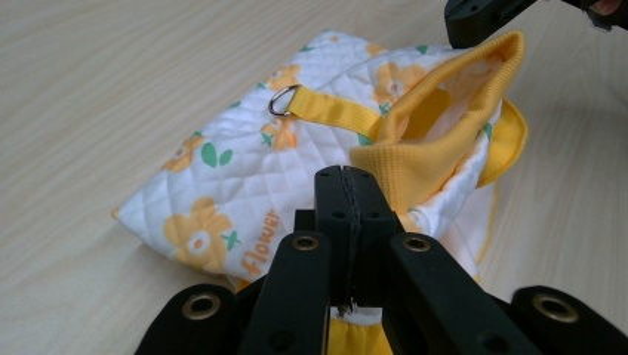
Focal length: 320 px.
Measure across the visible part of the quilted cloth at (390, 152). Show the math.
Real span ≈ 17.3 cm
Edge pixels: (169, 160), (518, 148)
Span in the image = √((518 − 169)² + (160 − 148)²) = 349 px
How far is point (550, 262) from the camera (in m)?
0.193
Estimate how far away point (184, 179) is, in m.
0.146
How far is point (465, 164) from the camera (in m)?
0.135
